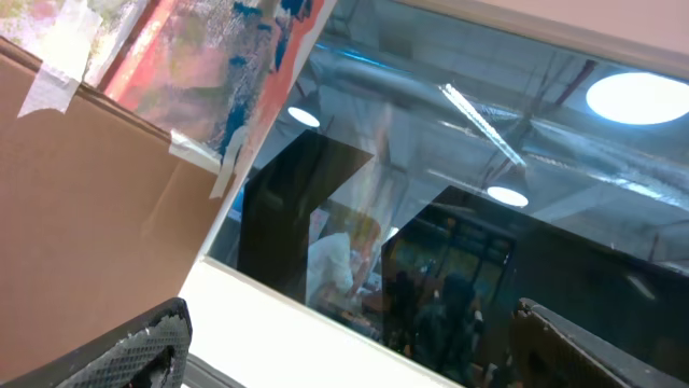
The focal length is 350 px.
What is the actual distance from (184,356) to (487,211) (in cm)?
85.1

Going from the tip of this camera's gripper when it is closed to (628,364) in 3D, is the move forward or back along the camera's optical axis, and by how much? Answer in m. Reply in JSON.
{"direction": "back", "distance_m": 0.037}

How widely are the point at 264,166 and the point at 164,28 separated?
452 mm

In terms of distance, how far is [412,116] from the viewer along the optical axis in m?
0.919

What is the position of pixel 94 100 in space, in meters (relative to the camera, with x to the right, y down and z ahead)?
(-0.366, -0.135, 0.499)

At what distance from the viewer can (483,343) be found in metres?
0.798

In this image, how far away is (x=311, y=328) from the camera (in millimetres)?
815

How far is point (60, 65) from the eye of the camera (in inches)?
17.50

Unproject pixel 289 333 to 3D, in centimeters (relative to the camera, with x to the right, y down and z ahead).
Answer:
(-13.8, 32.5, 81.8)

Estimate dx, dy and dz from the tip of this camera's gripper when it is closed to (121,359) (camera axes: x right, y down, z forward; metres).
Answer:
(-0.046, 0.000, -0.024)

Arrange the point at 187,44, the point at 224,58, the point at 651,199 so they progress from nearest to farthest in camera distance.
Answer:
the point at 187,44 < the point at 224,58 < the point at 651,199

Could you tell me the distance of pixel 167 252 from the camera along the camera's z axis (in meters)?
0.775

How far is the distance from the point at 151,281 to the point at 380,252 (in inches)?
20.76

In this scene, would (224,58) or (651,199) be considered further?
(651,199)

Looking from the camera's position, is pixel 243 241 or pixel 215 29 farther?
pixel 243 241

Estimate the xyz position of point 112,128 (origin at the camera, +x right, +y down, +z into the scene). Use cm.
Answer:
(-36.8, -10.3, 54.1)

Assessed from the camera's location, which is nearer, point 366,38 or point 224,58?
point 224,58

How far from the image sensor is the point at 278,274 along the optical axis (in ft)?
2.916

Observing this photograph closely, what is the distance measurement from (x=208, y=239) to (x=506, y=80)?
2.805 feet

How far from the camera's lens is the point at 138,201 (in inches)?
25.28

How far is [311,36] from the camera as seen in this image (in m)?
0.957

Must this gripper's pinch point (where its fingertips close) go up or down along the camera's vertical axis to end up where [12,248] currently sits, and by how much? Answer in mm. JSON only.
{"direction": "down", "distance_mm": 40}

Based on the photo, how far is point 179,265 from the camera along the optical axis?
0.836 m

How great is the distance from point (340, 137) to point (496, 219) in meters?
0.447

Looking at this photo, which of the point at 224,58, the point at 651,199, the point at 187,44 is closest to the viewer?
the point at 187,44

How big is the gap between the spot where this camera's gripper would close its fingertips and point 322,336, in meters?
0.771

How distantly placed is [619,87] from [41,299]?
1.174 meters
